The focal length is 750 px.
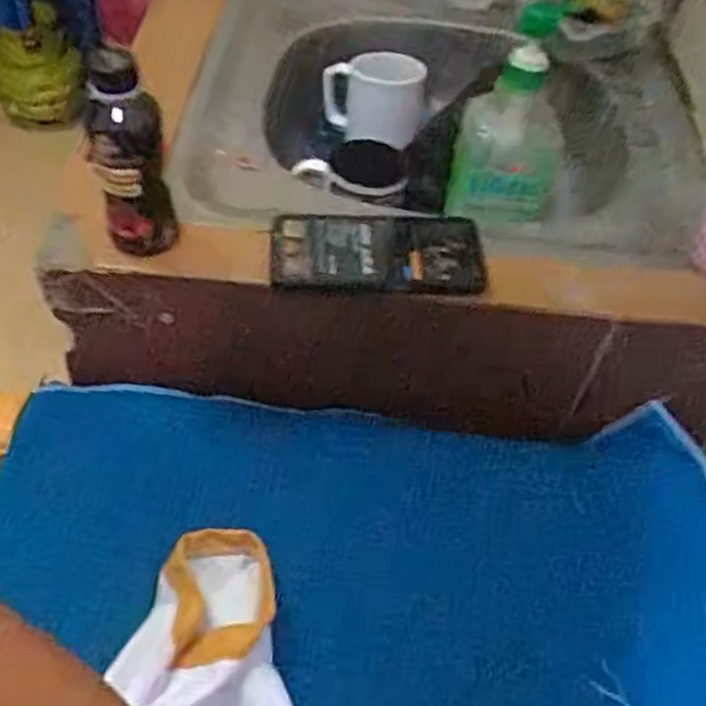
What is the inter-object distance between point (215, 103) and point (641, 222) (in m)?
0.56

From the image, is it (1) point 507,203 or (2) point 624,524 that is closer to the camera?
(2) point 624,524

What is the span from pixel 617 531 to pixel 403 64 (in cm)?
56.0

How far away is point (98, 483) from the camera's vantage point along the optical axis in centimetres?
66.9

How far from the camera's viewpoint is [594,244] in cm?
63.9

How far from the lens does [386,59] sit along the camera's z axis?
0.85 m

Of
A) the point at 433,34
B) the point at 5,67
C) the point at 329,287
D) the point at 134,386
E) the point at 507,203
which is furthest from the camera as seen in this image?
the point at 5,67

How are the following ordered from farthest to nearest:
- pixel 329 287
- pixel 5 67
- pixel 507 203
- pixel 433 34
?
1. pixel 5 67
2. pixel 433 34
3. pixel 507 203
4. pixel 329 287

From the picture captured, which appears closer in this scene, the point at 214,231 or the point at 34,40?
the point at 214,231

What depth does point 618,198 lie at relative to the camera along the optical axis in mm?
716

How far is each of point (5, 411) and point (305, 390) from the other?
1.380ft

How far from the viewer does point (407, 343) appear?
0.63 metres

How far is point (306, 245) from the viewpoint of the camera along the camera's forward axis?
1.914 feet

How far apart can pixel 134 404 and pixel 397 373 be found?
0.23 metres

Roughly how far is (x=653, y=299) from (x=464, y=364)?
0.16 meters

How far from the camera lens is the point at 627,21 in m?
0.86

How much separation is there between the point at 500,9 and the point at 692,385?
821 mm

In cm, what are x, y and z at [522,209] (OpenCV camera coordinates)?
(16.6, -14.0, 73.4)

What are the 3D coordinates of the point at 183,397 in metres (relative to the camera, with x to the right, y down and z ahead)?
(-0.146, 0.038, 0.645)

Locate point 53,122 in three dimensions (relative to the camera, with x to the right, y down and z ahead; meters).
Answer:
(-0.872, -0.672, 2.185)

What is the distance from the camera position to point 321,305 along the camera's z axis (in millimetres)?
591

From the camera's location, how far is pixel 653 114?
0.86 m

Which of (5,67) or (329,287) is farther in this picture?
(5,67)
